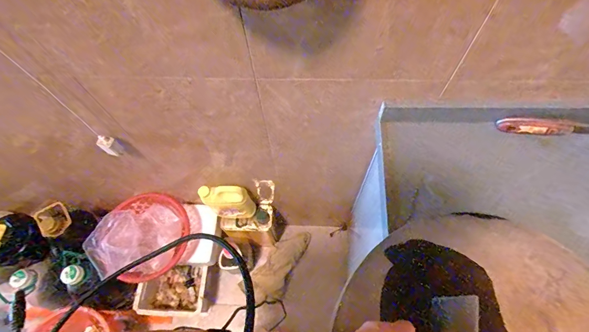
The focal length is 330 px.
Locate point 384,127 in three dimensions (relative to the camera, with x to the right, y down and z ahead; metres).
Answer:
(0.158, -0.068, 0.581)

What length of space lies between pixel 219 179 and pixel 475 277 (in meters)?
0.94

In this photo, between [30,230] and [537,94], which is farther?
[30,230]

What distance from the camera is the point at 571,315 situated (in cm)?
41.3

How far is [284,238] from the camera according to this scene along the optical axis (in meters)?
1.29

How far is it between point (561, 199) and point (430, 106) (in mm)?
257

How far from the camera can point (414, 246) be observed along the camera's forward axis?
1.468ft

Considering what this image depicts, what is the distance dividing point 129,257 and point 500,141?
1023 mm

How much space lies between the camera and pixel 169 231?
41.78 inches

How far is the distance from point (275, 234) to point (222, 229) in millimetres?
252

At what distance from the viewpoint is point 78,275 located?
0.98 m

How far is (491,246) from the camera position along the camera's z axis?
17.60 inches

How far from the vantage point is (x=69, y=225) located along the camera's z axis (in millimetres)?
1193

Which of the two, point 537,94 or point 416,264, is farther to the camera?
point 537,94

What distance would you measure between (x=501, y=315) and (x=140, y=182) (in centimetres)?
101.8

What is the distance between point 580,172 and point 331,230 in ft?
2.85

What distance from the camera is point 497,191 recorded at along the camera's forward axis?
1.721ft

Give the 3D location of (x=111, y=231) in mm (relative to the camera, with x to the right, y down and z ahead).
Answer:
(-568, 204, 1021)

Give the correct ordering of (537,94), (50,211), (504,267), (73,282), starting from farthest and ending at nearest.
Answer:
(50,211) > (73,282) > (537,94) > (504,267)

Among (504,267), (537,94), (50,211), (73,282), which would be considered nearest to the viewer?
(504,267)

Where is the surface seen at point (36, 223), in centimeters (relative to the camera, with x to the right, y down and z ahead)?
(-90.1, 20.1, 115.2)

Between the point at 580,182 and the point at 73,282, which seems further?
the point at 73,282

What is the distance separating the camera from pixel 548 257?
1.445ft
